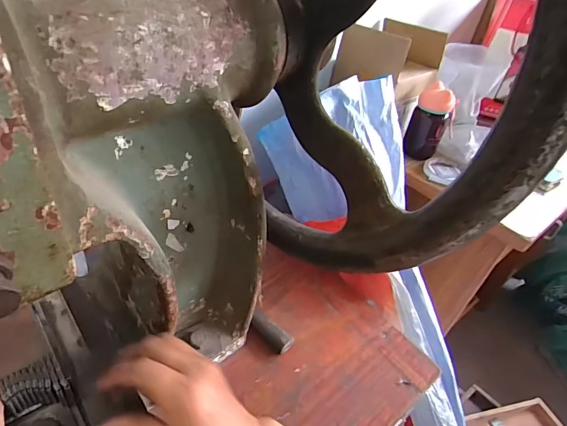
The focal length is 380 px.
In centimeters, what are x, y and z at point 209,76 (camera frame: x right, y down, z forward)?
(-4.7, -8.7, 23.7)

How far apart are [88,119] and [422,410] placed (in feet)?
1.85

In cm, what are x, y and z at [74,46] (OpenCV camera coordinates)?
(-10.4, -8.3, 17.8)

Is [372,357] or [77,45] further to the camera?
[372,357]

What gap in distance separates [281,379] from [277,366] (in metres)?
0.01

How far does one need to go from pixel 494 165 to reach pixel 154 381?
242 mm

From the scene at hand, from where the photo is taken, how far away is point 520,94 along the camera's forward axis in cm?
19.7

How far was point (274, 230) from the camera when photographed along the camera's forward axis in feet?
1.32

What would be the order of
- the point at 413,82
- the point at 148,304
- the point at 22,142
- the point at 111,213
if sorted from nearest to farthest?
the point at 22,142
the point at 111,213
the point at 148,304
the point at 413,82

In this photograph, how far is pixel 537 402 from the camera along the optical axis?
1.02 m

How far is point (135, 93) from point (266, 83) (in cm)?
9.8

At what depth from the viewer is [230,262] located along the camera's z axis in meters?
0.40

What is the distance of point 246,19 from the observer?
0.24m

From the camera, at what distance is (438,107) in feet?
2.54

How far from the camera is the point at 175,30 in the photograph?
0.21 meters

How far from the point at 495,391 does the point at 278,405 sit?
1.47 meters

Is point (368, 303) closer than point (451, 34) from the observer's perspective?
Yes

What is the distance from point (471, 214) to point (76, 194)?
0.735 ft

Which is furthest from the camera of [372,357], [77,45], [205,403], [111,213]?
[372,357]

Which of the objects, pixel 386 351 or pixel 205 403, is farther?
pixel 386 351

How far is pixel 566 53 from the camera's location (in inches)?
6.94

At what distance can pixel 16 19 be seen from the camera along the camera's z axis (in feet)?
0.54

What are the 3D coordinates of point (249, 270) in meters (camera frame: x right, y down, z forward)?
(-0.036, 0.060, 0.386)
